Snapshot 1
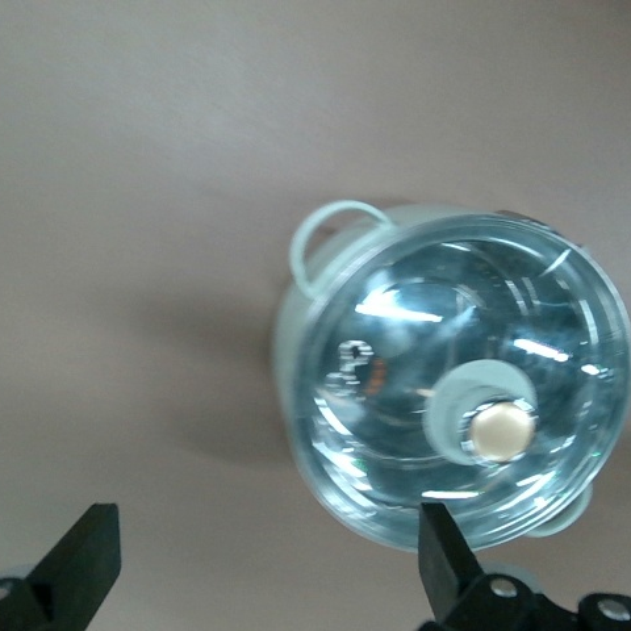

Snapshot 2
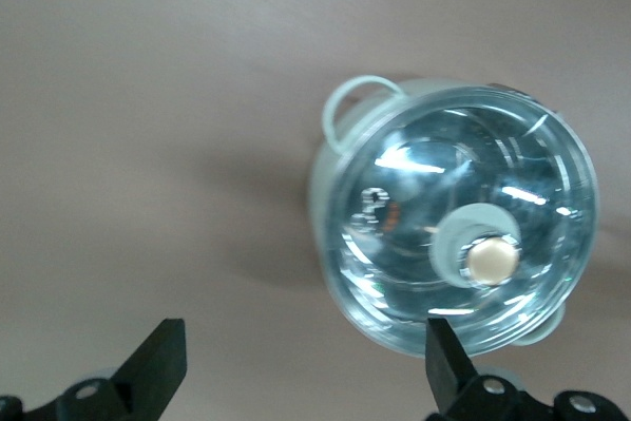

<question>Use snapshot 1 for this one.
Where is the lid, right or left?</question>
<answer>right</answer>
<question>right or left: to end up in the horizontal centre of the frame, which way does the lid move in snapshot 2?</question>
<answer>left</answer>
